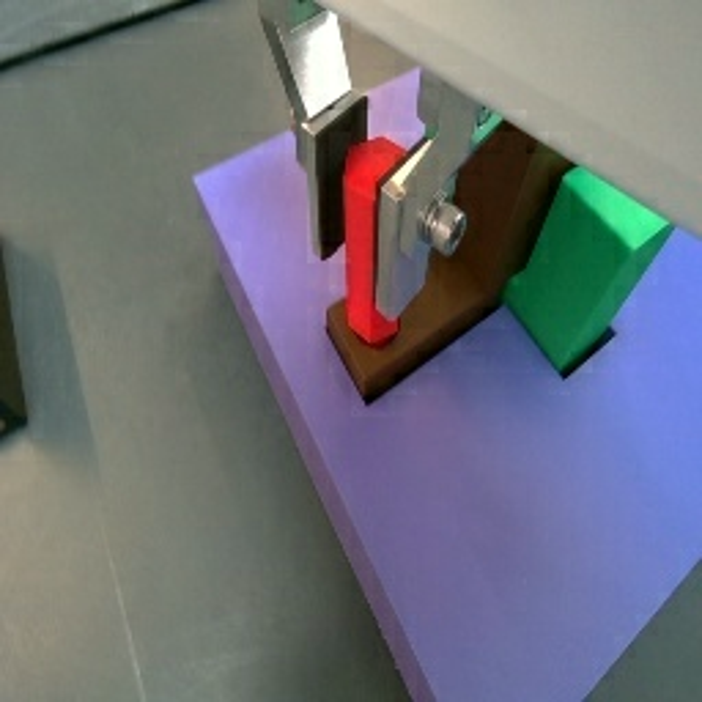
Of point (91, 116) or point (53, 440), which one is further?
point (91, 116)

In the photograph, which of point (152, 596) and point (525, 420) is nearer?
point (525, 420)

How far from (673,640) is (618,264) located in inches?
5.41

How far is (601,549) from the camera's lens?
14.9cm

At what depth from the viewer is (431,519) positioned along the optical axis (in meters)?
0.15

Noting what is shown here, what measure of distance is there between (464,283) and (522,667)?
0.356 ft

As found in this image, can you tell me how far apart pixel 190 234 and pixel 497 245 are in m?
0.20

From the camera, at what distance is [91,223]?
28.3cm

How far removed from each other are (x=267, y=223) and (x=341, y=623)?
144 millimetres

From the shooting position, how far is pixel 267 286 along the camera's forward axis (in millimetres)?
195

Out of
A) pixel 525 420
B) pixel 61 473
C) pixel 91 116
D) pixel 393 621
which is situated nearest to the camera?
pixel 393 621

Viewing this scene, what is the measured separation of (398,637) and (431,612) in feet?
0.06

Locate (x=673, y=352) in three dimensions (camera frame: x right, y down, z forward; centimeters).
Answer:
(14.2, 0.1, 18.3)

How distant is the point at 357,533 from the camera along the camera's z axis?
151 millimetres

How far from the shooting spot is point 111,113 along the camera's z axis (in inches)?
13.02

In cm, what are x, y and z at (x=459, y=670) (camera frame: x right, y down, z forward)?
(3.7, 7.6, 13.4)

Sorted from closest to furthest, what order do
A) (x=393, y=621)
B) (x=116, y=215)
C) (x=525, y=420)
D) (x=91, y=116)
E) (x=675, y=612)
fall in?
(x=393, y=621)
(x=525, y=420)
(x=675, y=612)
(x=116, y=215)
(x=91, y=116)

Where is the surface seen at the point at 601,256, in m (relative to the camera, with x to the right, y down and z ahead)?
(0.087, -0.024, 0.143)

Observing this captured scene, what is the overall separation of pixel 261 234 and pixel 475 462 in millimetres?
125

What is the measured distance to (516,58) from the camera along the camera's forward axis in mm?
65

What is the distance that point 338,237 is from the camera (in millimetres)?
162

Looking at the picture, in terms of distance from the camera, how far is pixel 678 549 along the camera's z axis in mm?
150
